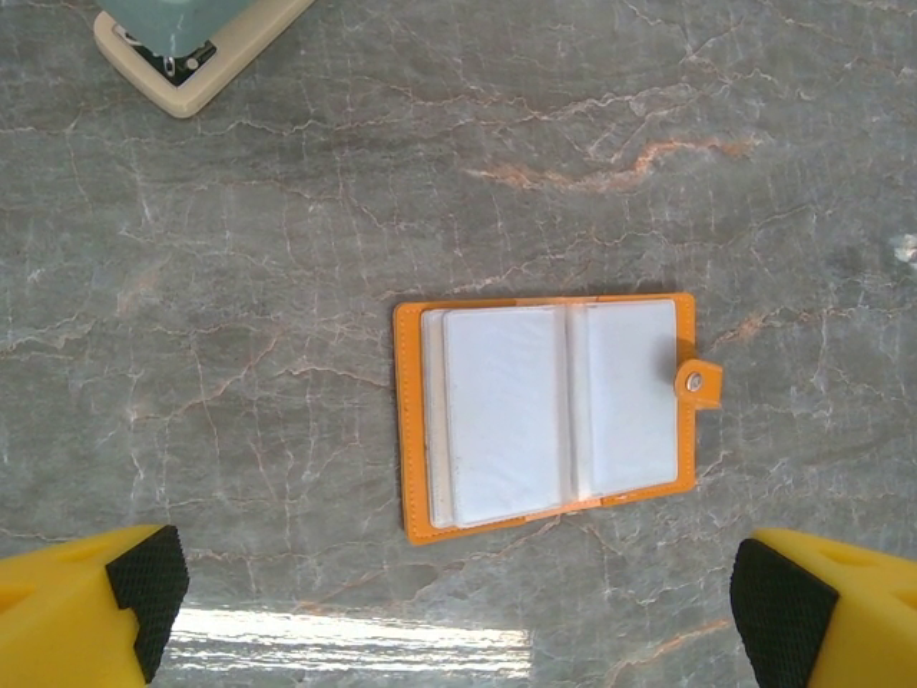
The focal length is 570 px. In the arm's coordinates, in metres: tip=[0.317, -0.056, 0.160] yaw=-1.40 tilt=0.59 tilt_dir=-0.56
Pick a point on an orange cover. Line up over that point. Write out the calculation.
Orange cover: at (409, 337)
Going straight down, the gripper lands at: (314, 424)
Gap right in the image ≈ 0.040 m
Gap up in the image ≈ 0.036 m
Image right, in the arm's axes = (cos(yaw), sin(yaw)) = (cos(-1.40), sin(-1.40)) = (0.170, -0.985)
Image up, in the arm's axes = (-sin(yaw), cos(yaw)) = (0.985, 0.170)
Move = gap right × image right + gap up × image up = 0.040 × (0.170, -0.985) + 0.036 × (0.985, 0.170) = (0.042, -0.033) m
Goal = tip + move = (0.317, -0.056) + (0.042, -0.033) = (0.359, -0.089) m
Length of the move = √(0.042² + (-0.033)²) = 0.053 m
Already lined up (within 0.02 m)? 0.053 ≥ 0.02, so no
